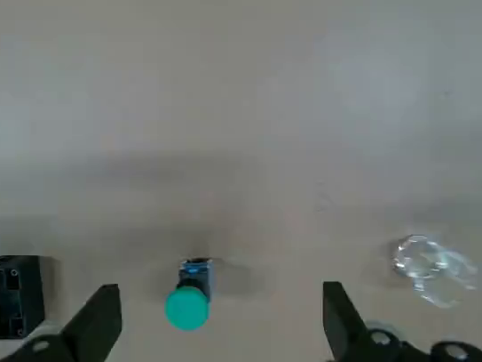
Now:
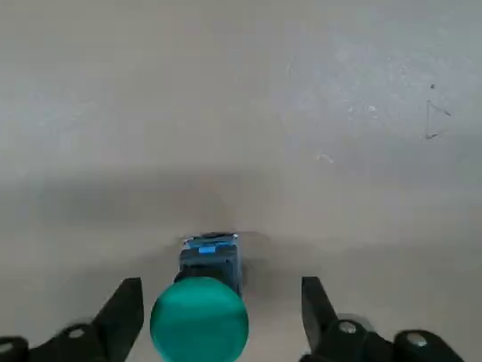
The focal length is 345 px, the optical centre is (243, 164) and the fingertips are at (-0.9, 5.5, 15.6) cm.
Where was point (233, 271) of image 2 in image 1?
[207, 285]
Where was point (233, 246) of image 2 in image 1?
[207, 269]
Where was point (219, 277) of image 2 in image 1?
[200, 287]
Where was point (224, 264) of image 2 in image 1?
[203, 279]
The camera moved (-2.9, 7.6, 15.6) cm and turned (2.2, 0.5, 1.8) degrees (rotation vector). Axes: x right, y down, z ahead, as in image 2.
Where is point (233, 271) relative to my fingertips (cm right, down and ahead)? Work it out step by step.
In image 1: (207, 285)
Lens distortion: small
Without the rotation = (207, 285) rotated by (-2.2, -0.5, -1.8) degrees = (207, 301)
Shift in y = 301 - 271 = 30 px
Pixels from centre = 301 - 164 = 137 px
Depth = (focal length * move down - pixels from centre * move ahead) / shift = (345 * 7.6 - 137 * 15.6) / 30 = (2622 - 2137.2) / 30 = 484.8 / 30 = 16.2 cm
Right of the camera = (x - centre x) * depth / focal length = (233 - 243) * 16.2 / 345 = -0.5 cm
Down from the camera = (y - centre y) * depth / focal length = (271 - 164) * 16.2 / 345 = 5.0 cm
Offset = (right, down, depth) - fingertips = (-0.5, 5.0, 16.2) - (-0.9, 5.5, 15.6) = (0.4, -0.5, 0.6) cm
Between the fingers? yes
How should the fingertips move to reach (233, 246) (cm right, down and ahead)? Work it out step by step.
In image 1: (207, 269)
Lens distortion: small
Without the rotation = (207, 269) rotated by (-2.2, -0.5, -1.8) degrees = (207, 285)
Shift in y = 285 - 246 = 39 px
Pixels from centre = 285 - 164 = 121 px
Depth = (focal length * move down - pixels from centre * move ahead) / shift = (345 * 7.6 - 121 * 15.6) / 39 = (2622 - 1887.6) / 39 = 734.4 / 39 = 18.8 cm
Right of the camera = (x - centre x) * depth / focal length = (233 - 243) * 18.8 / 345 = -0.5 cm
Down from the camera = (y - centre y) * depth / focal length = (246 - 164) * 18.8 / 345 = 4.5 cm
Offset = (right, down, depth) - fingertips = (-0.5, 4.5, 18.8) - (-0.9, 5.5, 15.6) = (0.4, -1.0, 3.2) cm
Between the fingers? no
